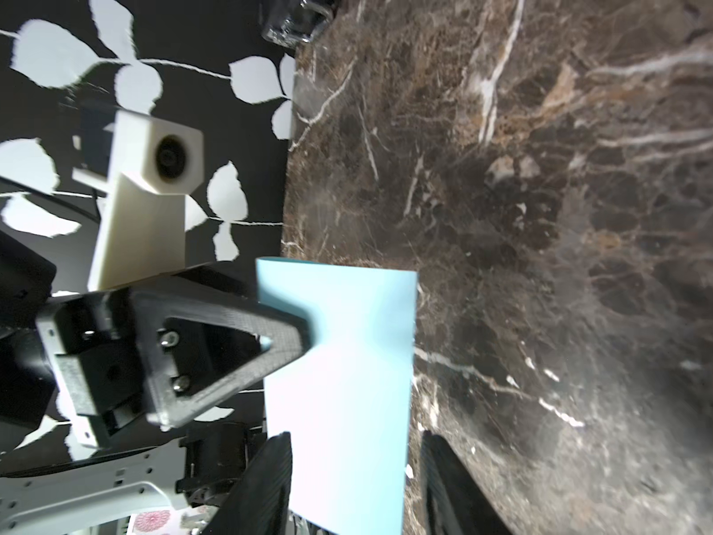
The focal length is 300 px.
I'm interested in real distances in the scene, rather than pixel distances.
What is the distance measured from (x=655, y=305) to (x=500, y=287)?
57mm

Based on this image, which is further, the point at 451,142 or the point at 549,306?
the point at 451,142

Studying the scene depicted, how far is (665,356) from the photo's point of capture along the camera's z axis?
0.093m

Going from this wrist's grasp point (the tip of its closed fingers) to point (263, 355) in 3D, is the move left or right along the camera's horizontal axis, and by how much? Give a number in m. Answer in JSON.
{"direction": "left", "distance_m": 0.039}

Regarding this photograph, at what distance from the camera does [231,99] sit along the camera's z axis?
55.1cm

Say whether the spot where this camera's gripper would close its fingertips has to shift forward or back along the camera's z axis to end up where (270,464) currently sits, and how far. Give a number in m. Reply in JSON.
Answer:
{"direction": "back", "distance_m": 0.017}

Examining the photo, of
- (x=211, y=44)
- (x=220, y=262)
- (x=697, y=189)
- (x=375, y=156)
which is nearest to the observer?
(x=697, y=189)

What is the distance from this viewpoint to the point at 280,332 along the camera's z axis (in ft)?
0.403

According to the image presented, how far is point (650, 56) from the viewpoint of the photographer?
10.0cm

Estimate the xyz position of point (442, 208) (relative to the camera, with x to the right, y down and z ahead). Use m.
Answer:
(0.052, -0.033, 0.184)

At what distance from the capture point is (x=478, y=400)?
156mm

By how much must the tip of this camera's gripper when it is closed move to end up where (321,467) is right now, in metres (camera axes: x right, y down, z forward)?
(-0.015, 0.033, 0.041)

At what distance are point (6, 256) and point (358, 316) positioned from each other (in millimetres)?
186

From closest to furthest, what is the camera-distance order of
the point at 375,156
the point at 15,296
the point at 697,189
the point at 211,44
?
the point at 697,189 → the point at 15,296 → the point at 375,156 → the point at 211,44

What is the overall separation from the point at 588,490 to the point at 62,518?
1.567 feet

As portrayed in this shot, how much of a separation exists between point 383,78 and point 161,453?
47.7cm

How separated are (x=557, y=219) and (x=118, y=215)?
18.8cm

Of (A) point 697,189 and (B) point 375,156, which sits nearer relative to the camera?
(A) point 697,189

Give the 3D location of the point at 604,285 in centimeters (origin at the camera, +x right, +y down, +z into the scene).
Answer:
(8.9, 0.6, 10.9)

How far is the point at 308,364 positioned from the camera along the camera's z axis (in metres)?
0.129

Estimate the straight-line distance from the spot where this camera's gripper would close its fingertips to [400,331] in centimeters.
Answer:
4.0

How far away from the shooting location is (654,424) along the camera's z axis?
0.095 meters

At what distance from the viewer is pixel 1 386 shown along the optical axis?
145 millimetres

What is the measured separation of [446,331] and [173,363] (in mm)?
142

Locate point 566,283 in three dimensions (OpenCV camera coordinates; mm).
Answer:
(83, 6, 120)

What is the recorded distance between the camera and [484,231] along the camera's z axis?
15.6 cm
